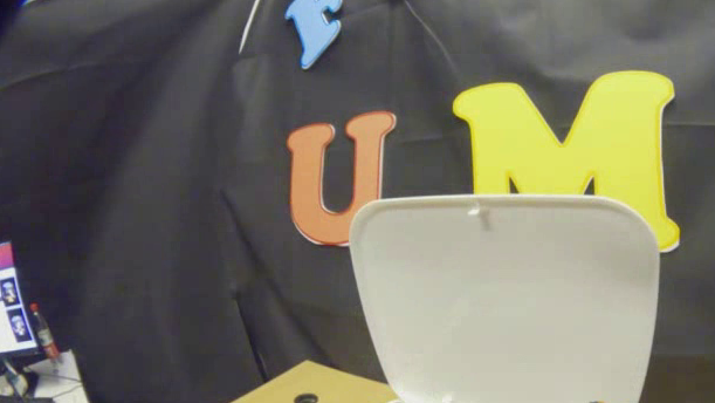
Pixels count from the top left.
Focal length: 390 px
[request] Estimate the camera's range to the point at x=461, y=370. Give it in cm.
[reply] Looks like 23.3 cm.
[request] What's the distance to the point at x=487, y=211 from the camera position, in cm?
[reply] Maybe 19.7 cm.
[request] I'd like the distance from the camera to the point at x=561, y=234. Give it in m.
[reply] I'd say 0.172 m.
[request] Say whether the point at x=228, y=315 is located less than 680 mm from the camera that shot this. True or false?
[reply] false
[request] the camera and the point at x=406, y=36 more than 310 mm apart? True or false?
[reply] true
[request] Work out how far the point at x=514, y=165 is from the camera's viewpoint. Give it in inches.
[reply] Maybe 21.3 in.
